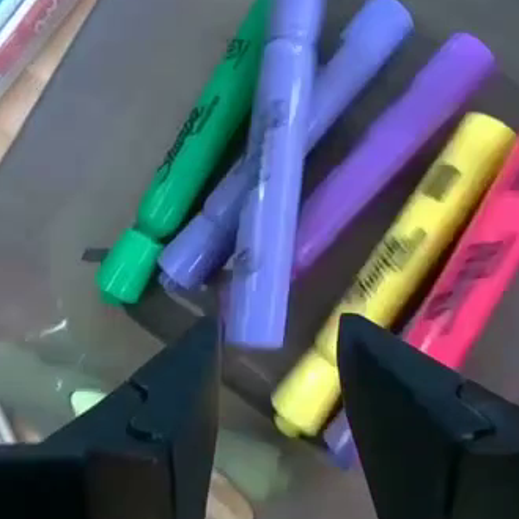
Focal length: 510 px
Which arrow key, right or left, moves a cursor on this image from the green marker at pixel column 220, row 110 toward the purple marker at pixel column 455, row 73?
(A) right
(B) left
A
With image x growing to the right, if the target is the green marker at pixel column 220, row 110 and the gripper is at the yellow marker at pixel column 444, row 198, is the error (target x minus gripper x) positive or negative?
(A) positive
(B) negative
B
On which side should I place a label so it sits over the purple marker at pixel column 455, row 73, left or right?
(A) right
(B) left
A
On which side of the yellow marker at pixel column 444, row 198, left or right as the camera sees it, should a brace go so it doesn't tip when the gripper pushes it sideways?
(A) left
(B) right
B
